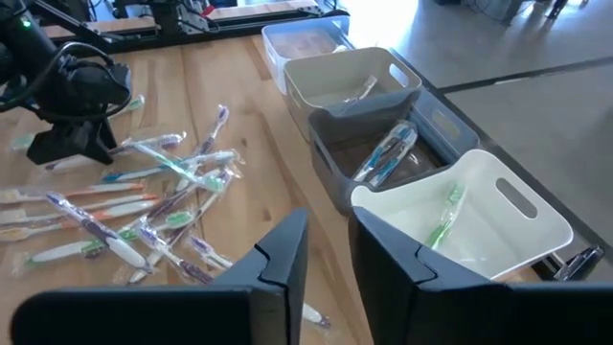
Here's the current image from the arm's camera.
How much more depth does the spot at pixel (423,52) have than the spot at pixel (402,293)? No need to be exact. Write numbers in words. two thousand three hundred twenty-four millimetres
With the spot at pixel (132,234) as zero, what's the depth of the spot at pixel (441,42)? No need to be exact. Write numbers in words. two thousand one hundred twenty-nine millimetres
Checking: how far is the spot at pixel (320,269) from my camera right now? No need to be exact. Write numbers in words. three hundred sixty millimetres
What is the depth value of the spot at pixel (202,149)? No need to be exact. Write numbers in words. four hundred seventy-nine millimetres
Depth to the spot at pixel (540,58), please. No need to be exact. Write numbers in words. two thousand three hundred thirty-one millimetres
